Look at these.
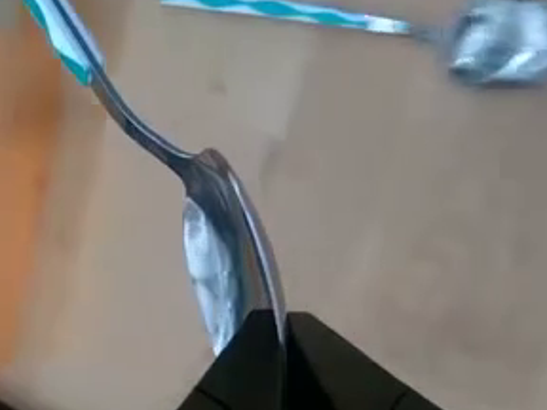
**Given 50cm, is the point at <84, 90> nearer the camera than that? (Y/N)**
Y

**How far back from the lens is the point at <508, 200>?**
27cm

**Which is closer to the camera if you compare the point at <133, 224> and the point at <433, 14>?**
The point at <433, 14>

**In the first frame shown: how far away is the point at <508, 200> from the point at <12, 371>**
30cm

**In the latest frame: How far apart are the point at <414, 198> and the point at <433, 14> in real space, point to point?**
8cm

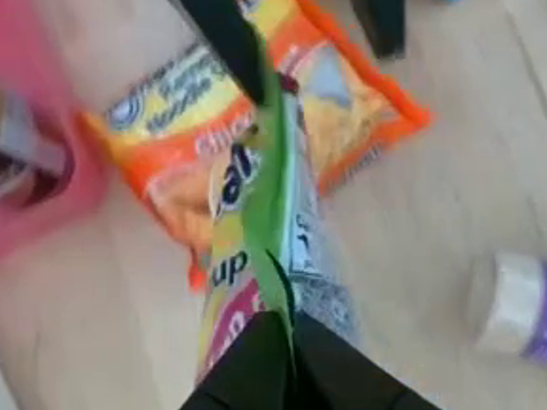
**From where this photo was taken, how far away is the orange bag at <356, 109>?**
30cm

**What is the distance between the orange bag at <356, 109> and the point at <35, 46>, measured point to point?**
16cm

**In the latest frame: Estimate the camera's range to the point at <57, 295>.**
33cm

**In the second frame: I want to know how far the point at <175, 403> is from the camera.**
32cm

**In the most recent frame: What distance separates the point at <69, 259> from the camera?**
33cm

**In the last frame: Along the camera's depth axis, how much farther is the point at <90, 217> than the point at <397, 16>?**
20cm

